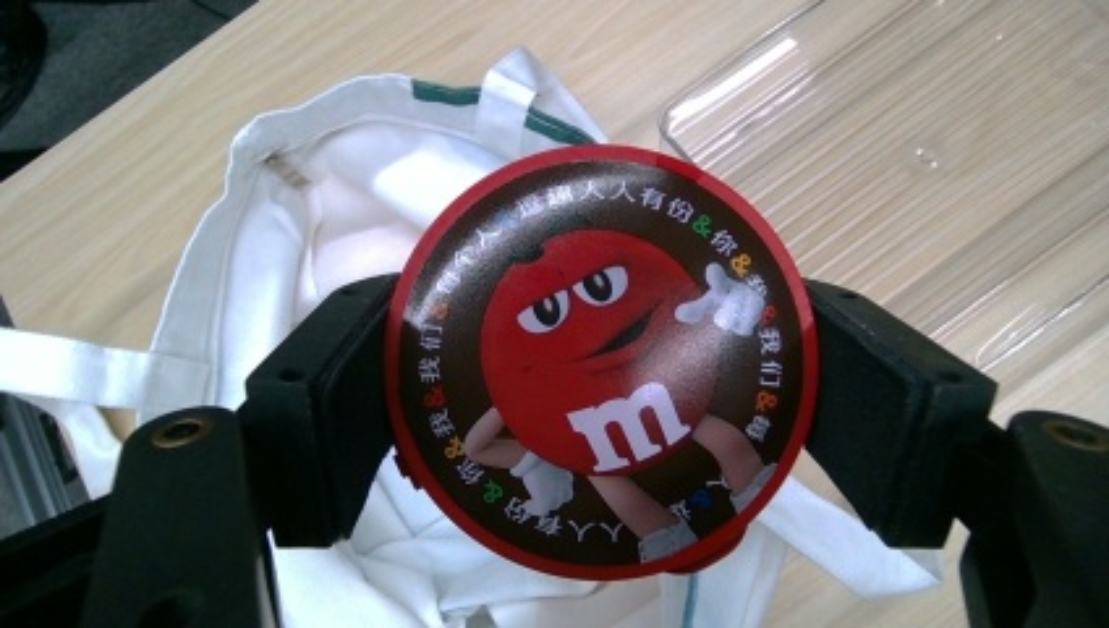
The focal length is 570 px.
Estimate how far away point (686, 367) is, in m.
0.077
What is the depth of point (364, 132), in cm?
28.4
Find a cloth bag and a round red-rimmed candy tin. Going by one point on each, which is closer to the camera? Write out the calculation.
Cloth bag: pixel (351, 163), depth ≈ 29.8 cm
Round red-rimmed candy tin: pixel (602, 333), depth ≈ 7.7 cm
Comparison: 7.7 < 29.8
Closer: round red-rimmed candy tin
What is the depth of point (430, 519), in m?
0.296
